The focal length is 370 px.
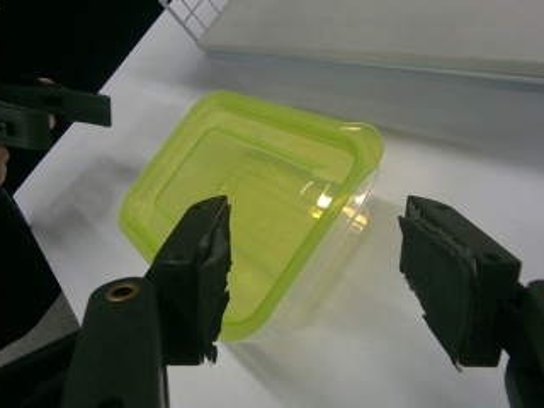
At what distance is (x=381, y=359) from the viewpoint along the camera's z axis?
16.3 cm

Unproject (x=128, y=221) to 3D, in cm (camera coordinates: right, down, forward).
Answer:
(-8.8, 1.1, 23.0)

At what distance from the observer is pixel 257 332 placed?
0.150 metres

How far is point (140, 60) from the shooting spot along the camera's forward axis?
491 mm

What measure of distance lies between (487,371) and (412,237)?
3.40 inches

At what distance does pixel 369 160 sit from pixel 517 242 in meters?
0.074

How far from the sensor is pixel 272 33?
320mm

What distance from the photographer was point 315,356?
0.180 metres

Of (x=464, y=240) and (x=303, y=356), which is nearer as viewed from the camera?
(x=464, y=240)

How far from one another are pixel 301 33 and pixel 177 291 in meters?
0.273

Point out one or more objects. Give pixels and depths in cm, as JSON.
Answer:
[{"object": "container", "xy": [266, 189], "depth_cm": 24.3}]

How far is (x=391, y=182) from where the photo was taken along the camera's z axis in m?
0.201

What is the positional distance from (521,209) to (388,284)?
68 millimetres

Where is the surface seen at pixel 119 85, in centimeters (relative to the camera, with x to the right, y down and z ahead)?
(-19.8, -15.4, 48.7)

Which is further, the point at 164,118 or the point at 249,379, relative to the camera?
the point at 164,118

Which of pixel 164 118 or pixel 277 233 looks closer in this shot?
pixel 277 233

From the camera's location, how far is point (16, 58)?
0.861 meters

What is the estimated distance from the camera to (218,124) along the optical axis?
241 millimetres
